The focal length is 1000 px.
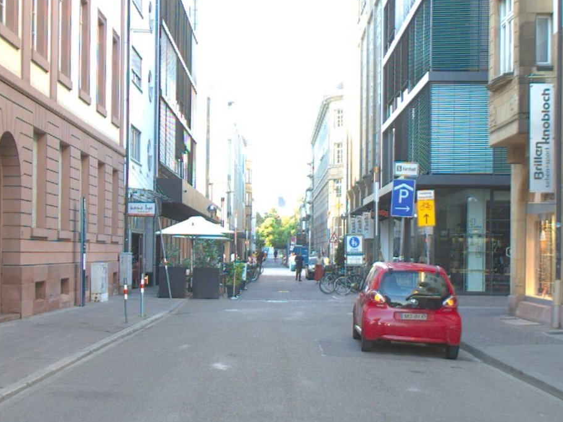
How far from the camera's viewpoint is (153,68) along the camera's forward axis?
144 ft

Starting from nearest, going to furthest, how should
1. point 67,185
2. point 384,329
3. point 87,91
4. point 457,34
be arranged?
point 384,329, point 67,185, point 87,91, point 457,34

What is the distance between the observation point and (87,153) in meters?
28.7

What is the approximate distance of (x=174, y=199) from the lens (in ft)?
146

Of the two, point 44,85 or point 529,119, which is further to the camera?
point 44,85

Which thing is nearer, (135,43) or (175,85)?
(135,43)

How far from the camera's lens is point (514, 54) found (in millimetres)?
21905

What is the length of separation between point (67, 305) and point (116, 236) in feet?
29.0

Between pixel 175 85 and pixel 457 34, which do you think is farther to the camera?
pixel 175 85

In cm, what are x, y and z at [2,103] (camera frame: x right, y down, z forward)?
(-552, -204, 1971)

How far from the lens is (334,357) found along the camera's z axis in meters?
15.6

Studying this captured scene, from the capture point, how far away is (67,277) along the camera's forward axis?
25.6 metres

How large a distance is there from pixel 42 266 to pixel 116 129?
11.5m

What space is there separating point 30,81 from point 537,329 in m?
11.9

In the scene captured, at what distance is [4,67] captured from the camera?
19.9 m

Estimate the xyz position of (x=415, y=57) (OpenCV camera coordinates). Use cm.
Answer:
(544, -593, 4097)

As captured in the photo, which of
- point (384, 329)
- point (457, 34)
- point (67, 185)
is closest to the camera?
point (384, 329)

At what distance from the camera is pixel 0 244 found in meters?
21.2

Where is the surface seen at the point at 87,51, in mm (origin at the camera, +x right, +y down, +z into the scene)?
(-5666, -4441, 29070)

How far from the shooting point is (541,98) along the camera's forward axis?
21150mm

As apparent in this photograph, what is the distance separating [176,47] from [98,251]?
23925 mm

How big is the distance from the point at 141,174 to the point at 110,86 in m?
7.91

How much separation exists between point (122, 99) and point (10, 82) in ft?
49.7
